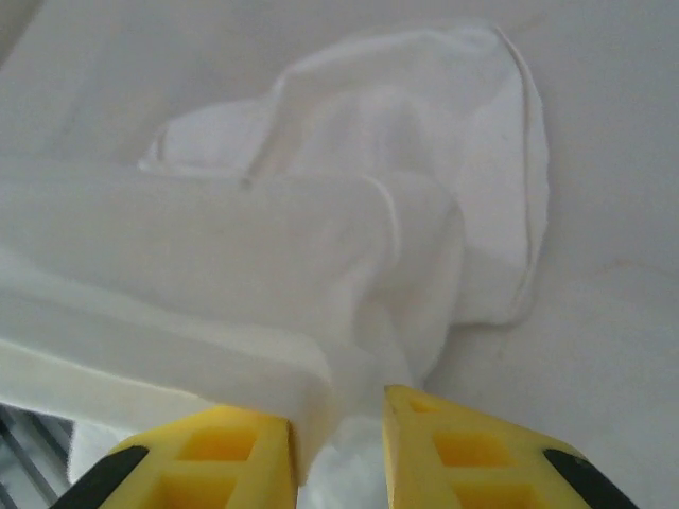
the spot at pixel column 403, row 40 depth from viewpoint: 286 millimeters.
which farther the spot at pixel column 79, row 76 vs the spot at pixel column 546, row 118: The spot at pixel column 79, row 76.
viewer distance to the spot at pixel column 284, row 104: 298 millimeters.
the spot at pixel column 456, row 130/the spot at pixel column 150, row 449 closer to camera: The spot at pixel column 150, row 449.
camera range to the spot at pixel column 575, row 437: 194 millimeters.
